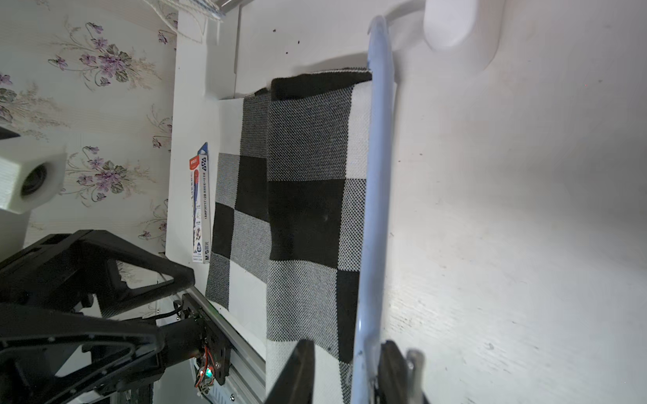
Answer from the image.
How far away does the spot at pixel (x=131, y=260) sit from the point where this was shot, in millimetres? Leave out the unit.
212

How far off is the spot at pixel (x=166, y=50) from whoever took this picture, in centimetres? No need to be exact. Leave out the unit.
66

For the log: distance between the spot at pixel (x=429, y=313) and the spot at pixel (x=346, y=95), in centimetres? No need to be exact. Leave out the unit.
18

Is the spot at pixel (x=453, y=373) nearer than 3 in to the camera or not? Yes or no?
No.

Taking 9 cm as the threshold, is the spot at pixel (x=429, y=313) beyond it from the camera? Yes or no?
Yes.

